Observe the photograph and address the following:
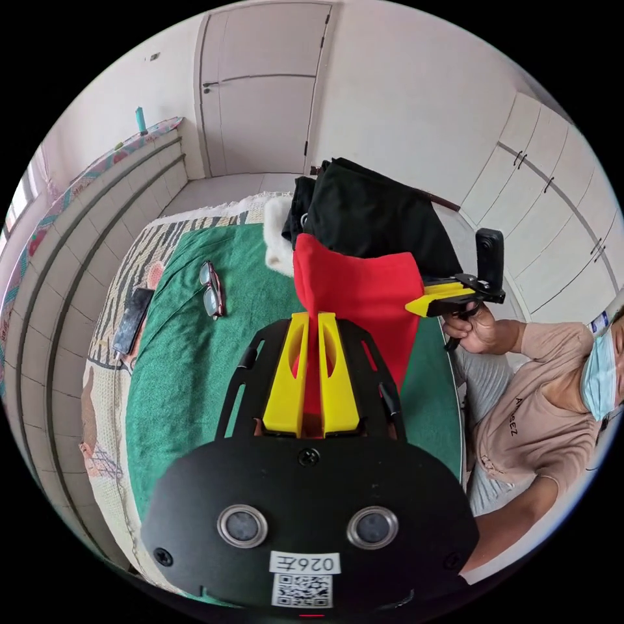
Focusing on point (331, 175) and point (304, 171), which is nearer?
point (331, 175)

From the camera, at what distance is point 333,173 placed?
321mm

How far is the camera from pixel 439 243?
0.348 m

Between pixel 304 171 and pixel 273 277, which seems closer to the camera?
pixel 273 277

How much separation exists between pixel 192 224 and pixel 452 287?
2.301ft

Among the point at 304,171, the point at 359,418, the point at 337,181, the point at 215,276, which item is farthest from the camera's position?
the point at 304,171

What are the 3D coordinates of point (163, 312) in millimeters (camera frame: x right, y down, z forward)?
(-342, -11, 330)

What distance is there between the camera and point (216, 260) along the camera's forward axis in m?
0.424

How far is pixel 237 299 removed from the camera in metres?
0.386

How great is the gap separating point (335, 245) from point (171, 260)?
0.444 meters

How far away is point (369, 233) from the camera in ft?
0.980

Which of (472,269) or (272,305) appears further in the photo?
(472,269)

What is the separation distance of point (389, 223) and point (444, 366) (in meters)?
0.348

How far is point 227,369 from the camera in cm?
32.0

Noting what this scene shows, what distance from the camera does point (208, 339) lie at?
0.343 meters

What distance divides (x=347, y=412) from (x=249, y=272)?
416 mm

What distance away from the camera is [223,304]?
381 mm

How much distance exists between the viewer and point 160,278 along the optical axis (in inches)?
15.03

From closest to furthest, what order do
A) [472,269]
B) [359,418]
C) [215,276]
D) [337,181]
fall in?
[359,418], [337,181], [215,276], [472,269]

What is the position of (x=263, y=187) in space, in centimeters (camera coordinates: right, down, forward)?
(-50.3, -128.7, 150.1)

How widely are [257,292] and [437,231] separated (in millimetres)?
455

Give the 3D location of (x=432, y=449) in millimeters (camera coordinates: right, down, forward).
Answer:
(253, 281, 278)

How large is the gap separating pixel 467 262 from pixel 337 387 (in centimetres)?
192.6
